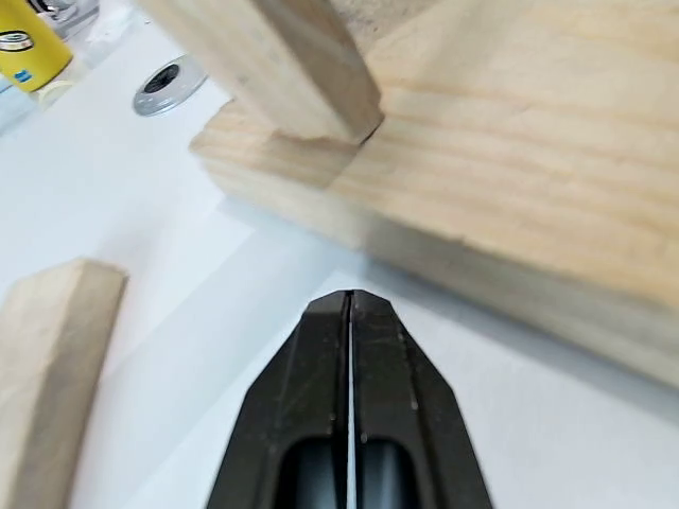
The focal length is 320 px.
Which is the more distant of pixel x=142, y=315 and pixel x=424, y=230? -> Pixel x=142, y=315.
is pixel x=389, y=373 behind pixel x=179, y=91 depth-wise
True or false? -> False.
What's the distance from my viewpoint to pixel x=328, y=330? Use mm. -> 73 mm.
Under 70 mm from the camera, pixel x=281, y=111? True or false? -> False.
